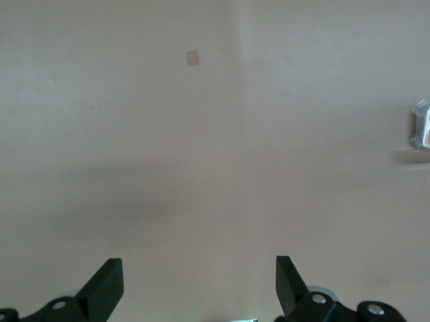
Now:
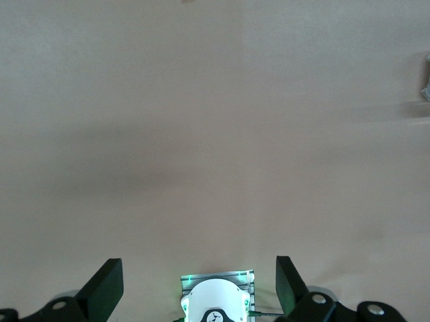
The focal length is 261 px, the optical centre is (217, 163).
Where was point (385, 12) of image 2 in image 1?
[369, 72]
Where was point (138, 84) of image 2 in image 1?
[147, 135]
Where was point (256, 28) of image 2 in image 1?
[255, 86]
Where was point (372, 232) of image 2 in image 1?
[377, 278]
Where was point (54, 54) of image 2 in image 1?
[72, 109]
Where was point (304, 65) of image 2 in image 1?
[299, 117]
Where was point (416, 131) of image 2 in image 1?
[410, 177]
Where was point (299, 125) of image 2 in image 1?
[298, 172]
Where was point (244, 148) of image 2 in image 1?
[245, 194]
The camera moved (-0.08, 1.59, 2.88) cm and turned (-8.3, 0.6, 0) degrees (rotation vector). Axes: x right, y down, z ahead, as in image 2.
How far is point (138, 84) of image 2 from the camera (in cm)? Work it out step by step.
Match in image 1: (147, 135)
Lens distortion: small
Corrected for the turn = (147, 135) rotated by (8.3, -0.6, 0) degrees = (142, 96)
Disparity in y = 96 − 84 = 12 px
Pixels from centre = 96 − 163 = -67 px
Depth = (focal length × move down − pixels from centre × move ahead) / disparity = (261 × 1.59 − (-67) × 2.88) / 12 = (414.99 − (-192.96)) / 12 = 607.95 / 12 = 50.7 cm
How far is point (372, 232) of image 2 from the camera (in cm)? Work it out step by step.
Match in image 1: (377, 278)
Lens distortion: small
Corrected for the turn = (377, 278) rotated by (8.3, -0.6, 0) degrees = (365, 235)
Disparity in x = 365 − 372 = -7 px, too small to triangulate
Depth ≈ 65.6 cm
